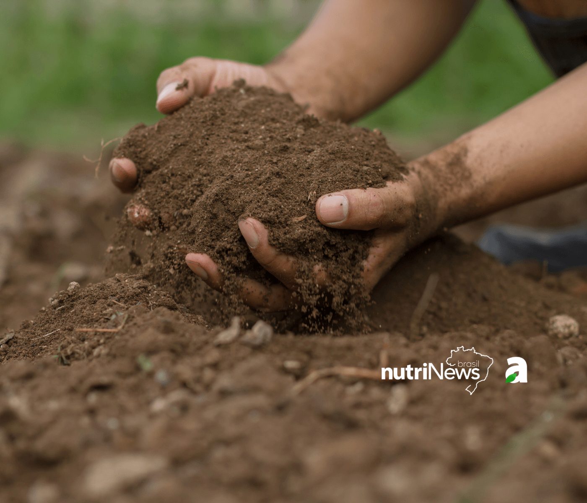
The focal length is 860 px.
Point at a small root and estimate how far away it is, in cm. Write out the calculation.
Pixel: (343, 372)
Edge pixels: (292, 388), (388, 360)
Span in the image = sqrt((388 - 292)**2 + (388 - 360)**2) = 100 px
Physical span ~ 5.0 cm
Depth = focal length * physical span / span in the image = 860 * 5.0 / 100 = 43.0 cm
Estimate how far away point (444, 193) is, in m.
0.606
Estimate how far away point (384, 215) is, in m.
0.537
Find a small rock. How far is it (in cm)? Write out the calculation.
Pixel: (120, 472)
Edge pixels: (83, 485), (165, 458)
Span in the image = sqrt((165 - 83)**2 + (485 - 458)**2) = 86 px
Physical span ~ 3.7 cm
Depth = focal length * physical span / span in the image = 860 * 3.7 / 86 = 37.0 cm
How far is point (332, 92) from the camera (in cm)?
72.1
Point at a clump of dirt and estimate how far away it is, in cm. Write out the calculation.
Pixel: (257, 184)
Edge pixels: (116, 156), (398, 180)
Span in the image = sqrt((398 - 116)**2 + (180 - 156)**2) = 283 px
Physical span ~ 18.6 cm
Depth = focal length * physical span / span in the image = 860 * 18.6 / 283 = 56.5 cm
